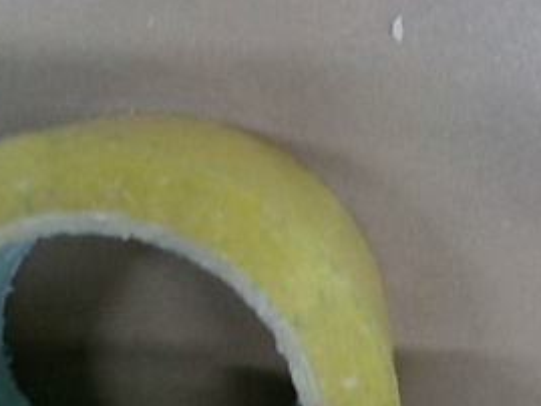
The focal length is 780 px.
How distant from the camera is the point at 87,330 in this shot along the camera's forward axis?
0.194 metres

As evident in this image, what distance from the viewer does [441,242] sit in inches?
7.03

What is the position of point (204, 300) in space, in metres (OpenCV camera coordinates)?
(-0.015, 0.023, 0.189)

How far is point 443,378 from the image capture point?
0.608ft

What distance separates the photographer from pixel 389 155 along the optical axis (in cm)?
17.6

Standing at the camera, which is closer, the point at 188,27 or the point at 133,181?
the point at 133,181

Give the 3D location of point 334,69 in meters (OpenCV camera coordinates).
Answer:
(0.015, -0.030, 0.173)

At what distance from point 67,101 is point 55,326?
54 mm

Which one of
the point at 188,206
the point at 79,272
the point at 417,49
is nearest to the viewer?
the point at 188,206

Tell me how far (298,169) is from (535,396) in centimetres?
8.0

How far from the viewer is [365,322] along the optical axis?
5.47 inches

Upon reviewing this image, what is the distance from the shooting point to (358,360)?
0.140 metres

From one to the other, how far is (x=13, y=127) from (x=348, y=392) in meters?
0.099

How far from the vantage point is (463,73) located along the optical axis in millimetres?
170

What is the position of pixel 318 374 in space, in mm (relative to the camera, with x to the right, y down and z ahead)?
(9, 30, 140)

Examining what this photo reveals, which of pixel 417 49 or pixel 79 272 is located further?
pixel 79 272

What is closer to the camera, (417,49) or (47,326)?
(417,49)

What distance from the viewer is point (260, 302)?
0.457 ft

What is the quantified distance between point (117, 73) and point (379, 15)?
0.198ft

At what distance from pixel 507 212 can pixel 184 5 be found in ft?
0.286

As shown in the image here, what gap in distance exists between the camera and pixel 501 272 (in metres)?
0.179

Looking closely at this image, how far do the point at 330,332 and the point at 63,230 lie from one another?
0.164 feet

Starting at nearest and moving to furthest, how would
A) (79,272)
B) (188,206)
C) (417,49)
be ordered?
(188,206) → (417,49) → (79,272)
